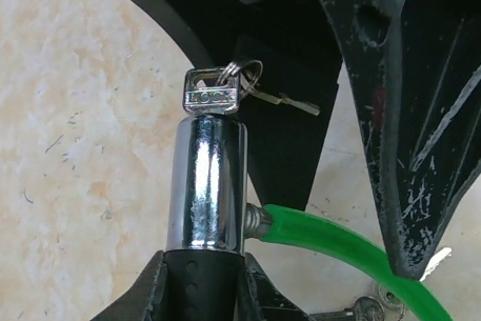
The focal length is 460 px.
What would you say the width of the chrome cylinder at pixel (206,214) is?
Around 21 mm
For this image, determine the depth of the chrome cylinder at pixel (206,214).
Around 119 mm
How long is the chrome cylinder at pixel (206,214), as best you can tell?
Around 38 mm
